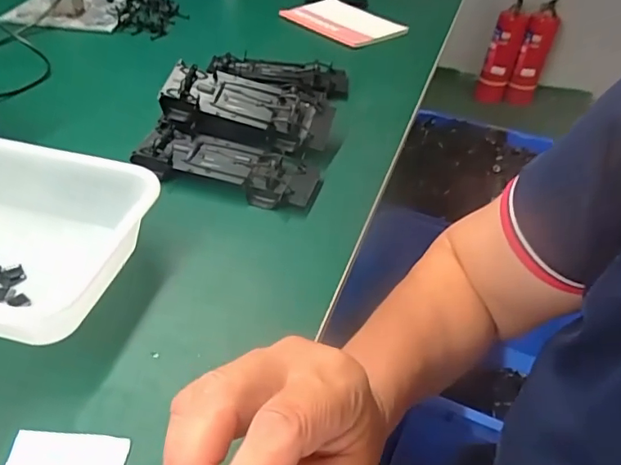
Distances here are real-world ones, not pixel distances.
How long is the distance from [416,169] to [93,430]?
1205 millimetres

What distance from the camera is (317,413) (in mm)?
181

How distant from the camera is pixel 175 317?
0.405 m

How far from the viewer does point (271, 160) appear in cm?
53.5

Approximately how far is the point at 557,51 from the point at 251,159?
241.4 cm

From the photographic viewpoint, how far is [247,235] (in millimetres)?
494

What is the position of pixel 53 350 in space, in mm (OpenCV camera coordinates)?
(-187, 85, 359)

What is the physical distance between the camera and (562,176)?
28.7 cm

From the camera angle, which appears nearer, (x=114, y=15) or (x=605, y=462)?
(x=605, y=462)

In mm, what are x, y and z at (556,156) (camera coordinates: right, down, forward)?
(136, -42, 298)

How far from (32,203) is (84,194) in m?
0.059

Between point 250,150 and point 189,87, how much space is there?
0.105 m

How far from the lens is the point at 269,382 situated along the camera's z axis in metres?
0.190

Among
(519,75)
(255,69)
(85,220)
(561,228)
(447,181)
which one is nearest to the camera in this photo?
(561,228)

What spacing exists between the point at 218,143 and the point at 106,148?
0.425 metres

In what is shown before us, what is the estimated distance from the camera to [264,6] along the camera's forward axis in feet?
3.355

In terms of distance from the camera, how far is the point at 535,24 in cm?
238.9

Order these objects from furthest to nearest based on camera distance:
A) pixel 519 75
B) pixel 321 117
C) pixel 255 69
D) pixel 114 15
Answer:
pixel 519 75 → pixel 114 15 → pixel 255 69 → pixel 321 117

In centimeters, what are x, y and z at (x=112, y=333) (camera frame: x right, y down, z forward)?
(-15.0, 7.6, 37.6)

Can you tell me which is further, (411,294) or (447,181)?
(447,181)

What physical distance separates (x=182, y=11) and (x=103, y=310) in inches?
29.16

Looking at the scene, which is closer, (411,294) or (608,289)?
(608,289)

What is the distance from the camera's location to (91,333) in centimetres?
37.3
